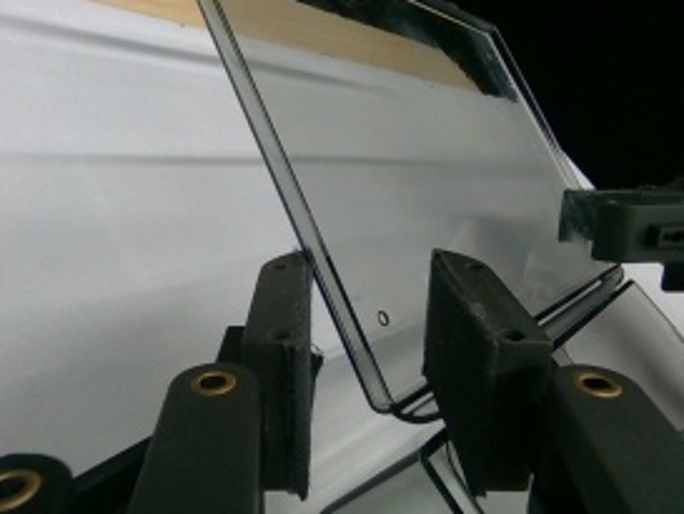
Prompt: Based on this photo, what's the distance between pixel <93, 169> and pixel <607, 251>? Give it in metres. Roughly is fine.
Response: 0.19

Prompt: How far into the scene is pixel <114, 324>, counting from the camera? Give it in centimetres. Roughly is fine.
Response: 12

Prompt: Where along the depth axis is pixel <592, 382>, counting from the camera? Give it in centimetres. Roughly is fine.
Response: 7

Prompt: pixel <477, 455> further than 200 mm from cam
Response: No.

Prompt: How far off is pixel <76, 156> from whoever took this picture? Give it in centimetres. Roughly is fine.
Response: 15

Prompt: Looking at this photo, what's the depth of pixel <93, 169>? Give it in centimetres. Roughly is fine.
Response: 15

